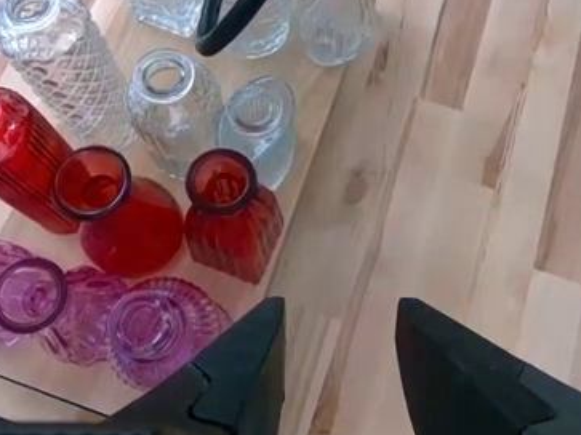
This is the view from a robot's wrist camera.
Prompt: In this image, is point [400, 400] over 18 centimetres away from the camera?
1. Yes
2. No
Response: 1. Yes

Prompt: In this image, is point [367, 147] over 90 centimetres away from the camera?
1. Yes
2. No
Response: 2. No

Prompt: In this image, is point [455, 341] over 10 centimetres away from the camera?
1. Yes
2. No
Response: 2. No

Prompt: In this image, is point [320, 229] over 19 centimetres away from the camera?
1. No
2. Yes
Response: 2. Yes

